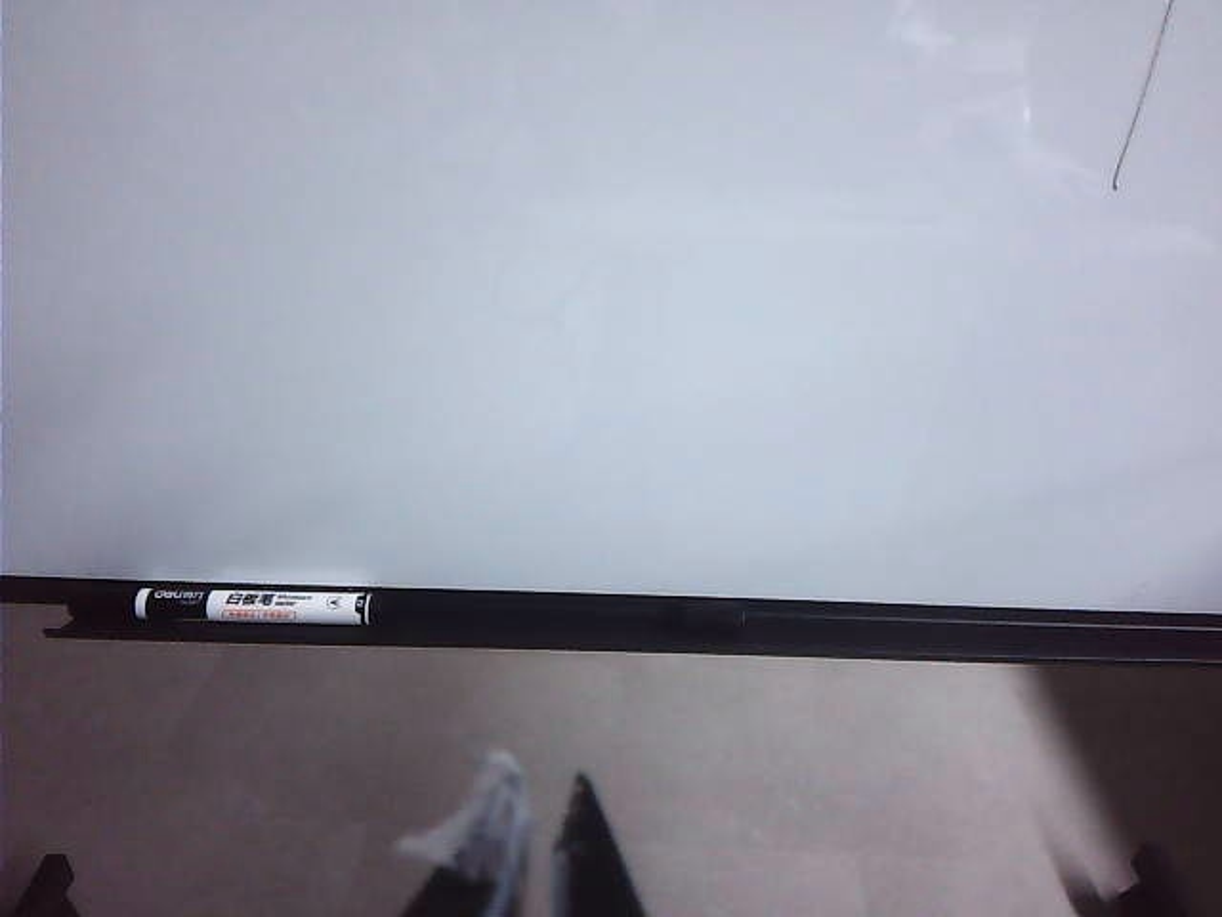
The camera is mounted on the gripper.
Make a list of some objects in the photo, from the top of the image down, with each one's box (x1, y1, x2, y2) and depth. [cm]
- whiteboard: [4, 0, 1222, 611], 37.2 cm
- white whiteboard marker: [134, 586, 372, 625], 42.9 cm

